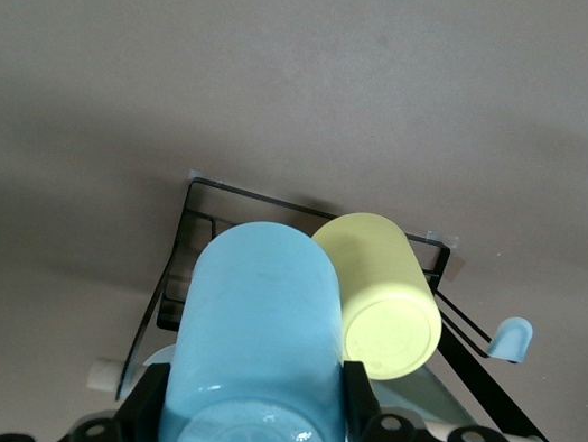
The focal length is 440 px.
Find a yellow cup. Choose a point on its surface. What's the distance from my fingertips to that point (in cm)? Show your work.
Where the fingertips would meet: pixel (257, 381), depth ≈ 16.4 cm
Yellow cup: pixel (391, 315), depth ≈ 22.1 cm
Ahead = object depth - fingertip depth = 22.1 - 16.4 = 5.7 cm
Right of the fingertips ≈ 6.5 cm
Down from the fingertips ≈ -1.2 cm
Total distance = √(ahead² + right² + down²) = √(5.7² + 6.5² + (-1.2)²) = 8.7 cm
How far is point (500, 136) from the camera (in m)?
0.365
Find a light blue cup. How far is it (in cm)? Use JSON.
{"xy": [252, 411], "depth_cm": 11.8}
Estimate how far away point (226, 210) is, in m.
0.356
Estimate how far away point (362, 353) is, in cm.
22.7
